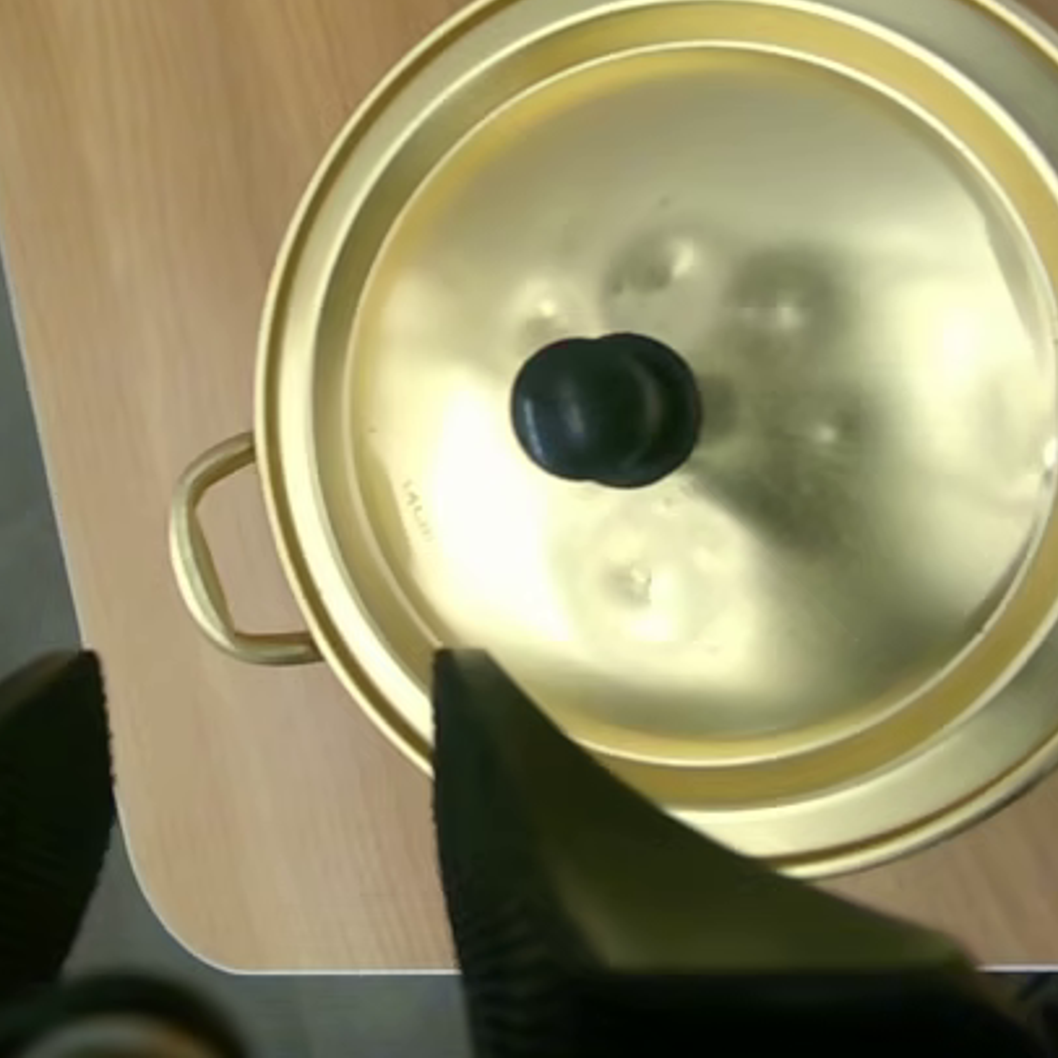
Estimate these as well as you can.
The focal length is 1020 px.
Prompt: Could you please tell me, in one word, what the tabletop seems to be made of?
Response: Wood

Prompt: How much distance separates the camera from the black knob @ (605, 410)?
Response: 16.1 centimetres

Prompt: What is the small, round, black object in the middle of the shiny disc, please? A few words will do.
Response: The lid's knob

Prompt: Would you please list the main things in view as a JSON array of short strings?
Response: ["pot", "lid", "knob", "side handle", "table", "gripper fingers"]

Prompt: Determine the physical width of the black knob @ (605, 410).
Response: 3.4 centimetres

